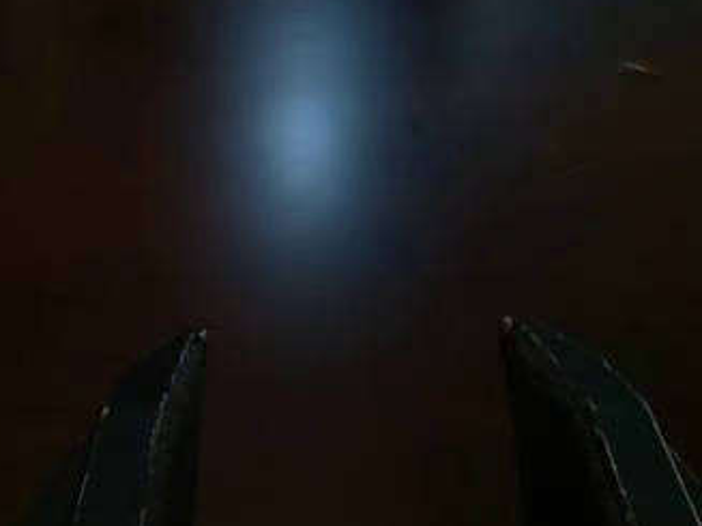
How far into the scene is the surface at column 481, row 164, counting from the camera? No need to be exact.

0.35 m.

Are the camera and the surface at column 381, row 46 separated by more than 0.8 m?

No.

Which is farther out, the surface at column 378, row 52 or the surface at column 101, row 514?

The surface at column 378, row 52.

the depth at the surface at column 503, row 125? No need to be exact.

0.38 m.

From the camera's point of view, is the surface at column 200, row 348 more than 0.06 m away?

Yes.

